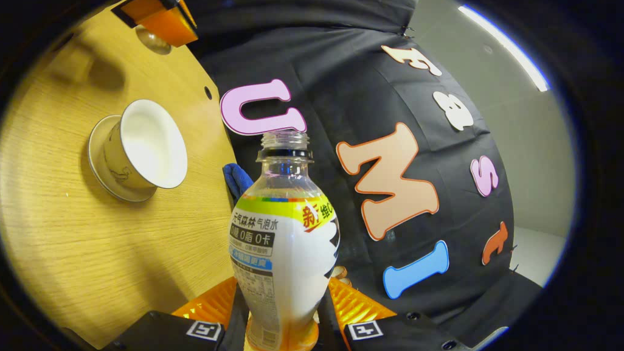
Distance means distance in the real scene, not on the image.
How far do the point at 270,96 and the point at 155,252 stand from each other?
731 mm

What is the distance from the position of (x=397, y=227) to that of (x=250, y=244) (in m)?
0.638

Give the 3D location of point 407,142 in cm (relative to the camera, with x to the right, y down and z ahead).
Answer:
(37.9, -15.2, 69.1)

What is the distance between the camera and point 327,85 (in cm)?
74.9

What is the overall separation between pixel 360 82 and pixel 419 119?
0.316 m

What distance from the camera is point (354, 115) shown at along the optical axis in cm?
70.7

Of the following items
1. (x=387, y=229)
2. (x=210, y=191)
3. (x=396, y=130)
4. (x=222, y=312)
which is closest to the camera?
(x=222, y=312)

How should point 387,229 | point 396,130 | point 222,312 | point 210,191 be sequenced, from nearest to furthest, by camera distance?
1. point 222,312
2. point 210,191
3. point 387,229
4. point 396,130

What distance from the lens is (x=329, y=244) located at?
8.7 cm

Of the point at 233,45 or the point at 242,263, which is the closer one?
the point at 242,263

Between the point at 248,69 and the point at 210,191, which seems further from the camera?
the point at 248,69

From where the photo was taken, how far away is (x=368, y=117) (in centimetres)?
70.8

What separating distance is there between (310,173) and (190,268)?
1.641 feet

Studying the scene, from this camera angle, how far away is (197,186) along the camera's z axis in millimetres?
296

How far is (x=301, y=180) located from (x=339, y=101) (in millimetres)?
722

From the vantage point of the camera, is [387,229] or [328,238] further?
[387,229]

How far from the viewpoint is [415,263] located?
554mm

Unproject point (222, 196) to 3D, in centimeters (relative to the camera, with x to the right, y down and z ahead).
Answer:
(-19.2, 4.9, 38.7)

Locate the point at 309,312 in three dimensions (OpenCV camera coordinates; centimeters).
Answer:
(0.2, 8.7, 8.5)

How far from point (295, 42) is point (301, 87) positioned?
1.144ft

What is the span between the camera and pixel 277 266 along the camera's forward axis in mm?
73

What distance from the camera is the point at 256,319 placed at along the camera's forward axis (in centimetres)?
8.3

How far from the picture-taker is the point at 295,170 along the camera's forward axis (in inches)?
3.93
